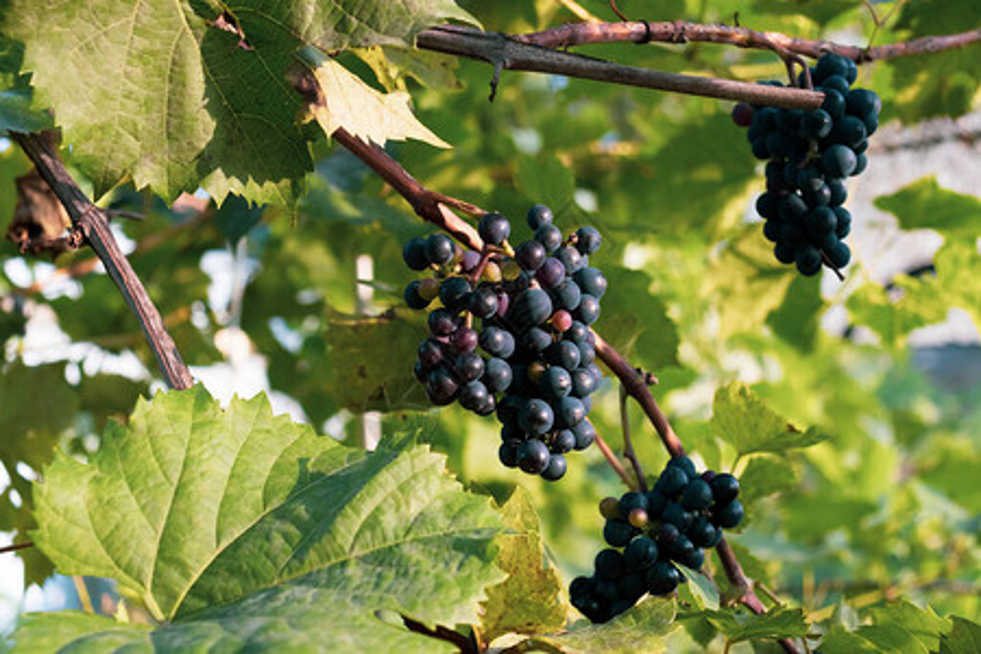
How much is the width of the grape cluster at pixel (x=513, y=334)? I'd estimate 8 centimeters.
From where this photo was taken, how far away is the grape cluster at pixel (x=513, y=334)? 66 centimeters or so.
Camera distance of the brown vine stem at pixel (x=600, y=68)? Somewhere near 64 centimeters.
How long is the grape cluster at pixel (x=513, y=334)? Roughly 11 centimeters at its longest.
